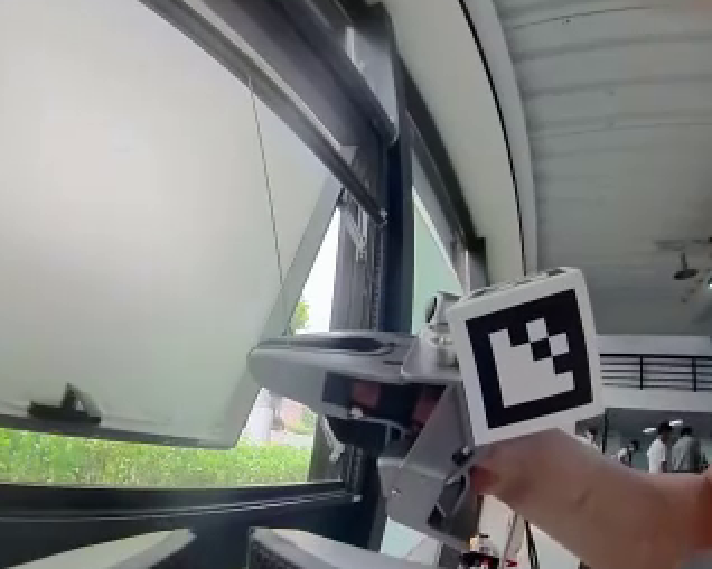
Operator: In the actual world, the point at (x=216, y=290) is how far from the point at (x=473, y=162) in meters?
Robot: 1.734 meters
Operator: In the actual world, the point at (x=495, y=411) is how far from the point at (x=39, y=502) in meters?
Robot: 0.287 meters
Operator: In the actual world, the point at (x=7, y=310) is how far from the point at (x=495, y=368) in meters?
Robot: 0.540 meters
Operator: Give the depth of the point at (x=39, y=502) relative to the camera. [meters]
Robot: 0.126 meters
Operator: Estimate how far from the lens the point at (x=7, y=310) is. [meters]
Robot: 0.297 meters
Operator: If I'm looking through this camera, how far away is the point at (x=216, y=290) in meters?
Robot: 0.613 meters
